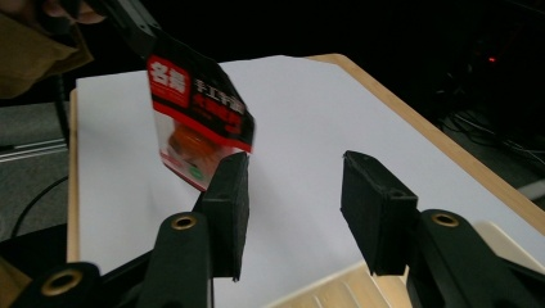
- distance from camera to point 135,272? Answer in a sentence.
- It's 6.3cm away.
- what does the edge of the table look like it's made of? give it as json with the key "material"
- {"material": "wood"}
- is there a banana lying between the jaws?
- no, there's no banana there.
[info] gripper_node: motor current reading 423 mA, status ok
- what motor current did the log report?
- 423 mA
- Please tell me the depth of the packet at 199,122 as seen from the camera. Tell me briefly.
- Around 21.8cm.
- Give the range difference of point 324,131 relative to point 180,75. Tell me briefly.
- Just about 24.7cm.
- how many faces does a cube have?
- a cube has six faces.
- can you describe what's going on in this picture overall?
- a black two-jaw gripper is open over a white surface with a light wooden edge. a packaged item is hanging or being held over the left side, and there's a pale slatted thing near the bottom. the background is mostly dark, with some cables around.
